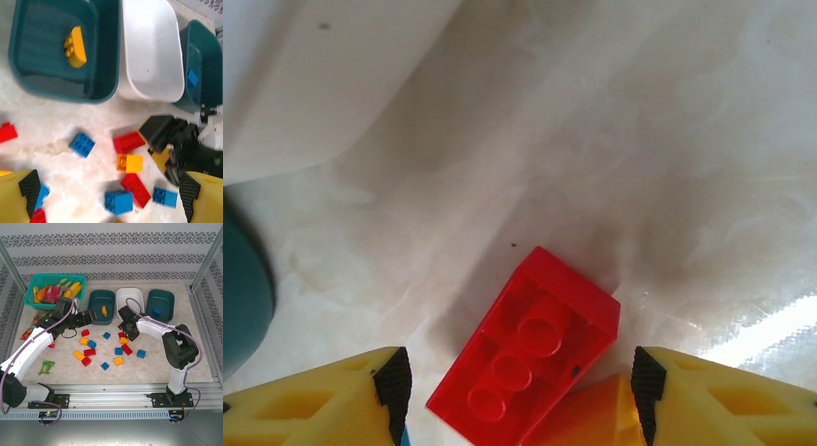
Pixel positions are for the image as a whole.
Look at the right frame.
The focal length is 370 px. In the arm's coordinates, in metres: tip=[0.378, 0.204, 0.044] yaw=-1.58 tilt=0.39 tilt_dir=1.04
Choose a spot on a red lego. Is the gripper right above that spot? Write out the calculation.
Red lego: at (529, 344)
Going straight down, the gripper lands at: (534, 344)
Gap right in the picture ≈ -0.001 m
Gap up in the picture ≈ -0.001 m
Picture right, in the arm's axes = (cos(yaw), sin(yaw)) = (cos(-1.58), sin(-1.58)) = (-0.009, -1.000)
Picture up, in the arm's axes = (-sin(yaw), cos(yaw)) = (1.000, -0.009)
Move = gap right · picture right + gap up · picture up = -0.001 · (-0.009, -1.000) + (-0.001) · (1.000, -0.009) = (-0.001, 0.001) m
Goal = tip + move = (0.378, 0.204) + (-0.001, 0.001) = (0.377, 0.205) m
Length of the move = √((-0.001)² + 0.001²) = 0.001 m
Lined up (within 0.02 m)? 0.001 < 0.02, so yes
